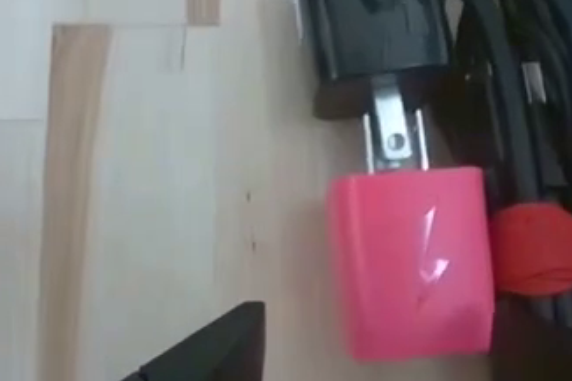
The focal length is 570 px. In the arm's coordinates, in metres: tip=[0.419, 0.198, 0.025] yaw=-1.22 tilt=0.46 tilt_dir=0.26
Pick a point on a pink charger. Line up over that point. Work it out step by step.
Pink charger: at (411, 262)
Going straight down, the gripper lands at: (376, 319)
Offset right in the image: about 0.007 m
Offset up in the image: about 0.011 m
Image right, in the arm's axes = (cos(yaw), sin(yaw)) = (cos(-1.22), sin(-1.22)) = (0.344, -0.939)
Image up, in the arm's axes = (-sin(yaw), cos(yaw)) = (0.939, 0.344)
Move = offset right * image right + offset up * image up = 0.007 * (0.344, -0.939) + 0.011 * (0.939, 0.344) = (0.013, -0.003) m
Target = tip + move = (0.419, 0.198) + (0.013, -0.003) = (0.432, 0.195) m
Distance to move = sqrt(0.013^2 + (-0.003)^2) = 0.013 m
Lined up already (within 0.02 m)? 0.013 < 0.02, so yes
